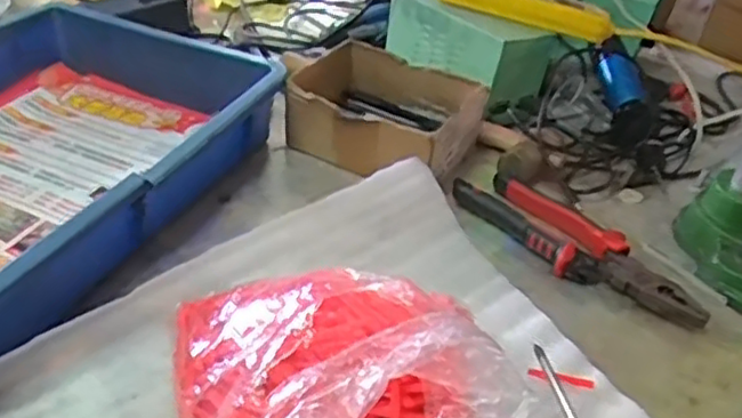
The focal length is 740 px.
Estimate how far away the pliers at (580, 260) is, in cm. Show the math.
Edge pixels: (452, 185), (710, 316)
Physical span across the line of sight: about 23.8 cm
Apparent span = sqrt((710 - 452)^2 + (316 - 185)^2) = 289 px
Distance = focal length * physical span / apparent span = 740 * 23.8 / 289 = 60.9 cm
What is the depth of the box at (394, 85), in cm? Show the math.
Edge pixels: (285, 80), (471, 145)
Physical span across the line of sight: about 19.0 cm
Apparent span = sqrt((471 - 285)^2 + (145 - 80)^2) = 197 px
Distance = focal length * physical span / apparent span = 740 * 19.0 / 197 = 71.4 cm
